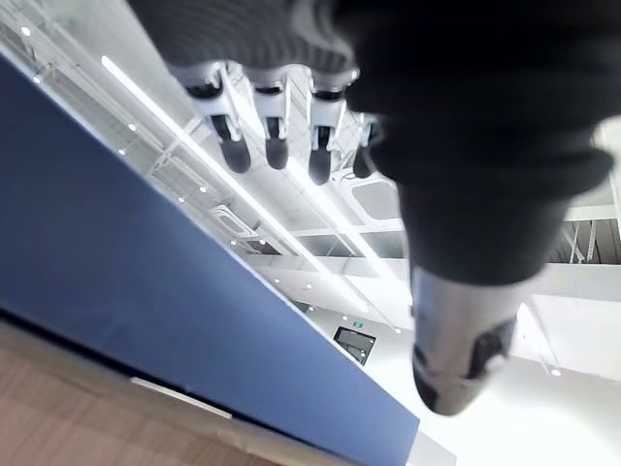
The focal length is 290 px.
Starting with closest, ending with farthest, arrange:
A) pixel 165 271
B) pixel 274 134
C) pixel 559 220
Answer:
pixel 559 220, pixel 165 271, pixel 274 134

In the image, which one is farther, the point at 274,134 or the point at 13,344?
the point at 274,134

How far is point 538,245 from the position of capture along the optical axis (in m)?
0.06

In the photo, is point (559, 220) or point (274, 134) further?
point (274, 134)

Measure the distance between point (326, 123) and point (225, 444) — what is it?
0.14 meters

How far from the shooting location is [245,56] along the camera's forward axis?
0.235ft

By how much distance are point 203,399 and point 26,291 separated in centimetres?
5.5

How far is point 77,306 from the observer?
7.0cm

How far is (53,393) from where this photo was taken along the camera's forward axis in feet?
0.22

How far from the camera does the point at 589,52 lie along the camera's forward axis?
4.0 cm

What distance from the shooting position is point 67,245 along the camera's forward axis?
2.70 inches

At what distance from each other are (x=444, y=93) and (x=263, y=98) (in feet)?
0.40

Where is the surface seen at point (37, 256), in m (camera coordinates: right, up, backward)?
(-0.063, -0.003, -0.065)

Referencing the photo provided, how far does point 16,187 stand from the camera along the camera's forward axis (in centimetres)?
6.3

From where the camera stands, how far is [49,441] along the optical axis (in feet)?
0.21

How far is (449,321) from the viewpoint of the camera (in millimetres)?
74

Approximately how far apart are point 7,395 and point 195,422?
0.04 meters

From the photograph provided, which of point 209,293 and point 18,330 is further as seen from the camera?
point 209,293

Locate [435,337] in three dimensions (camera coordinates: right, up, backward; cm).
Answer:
(3.2, -2.6, -8.1)

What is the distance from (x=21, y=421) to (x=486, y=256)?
0.348 ft

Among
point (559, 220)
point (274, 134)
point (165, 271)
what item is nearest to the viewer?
point (559, 220)

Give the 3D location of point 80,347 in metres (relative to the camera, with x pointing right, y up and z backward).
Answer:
(-0.057, -0.025, -0.070)

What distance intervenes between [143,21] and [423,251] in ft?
0.28
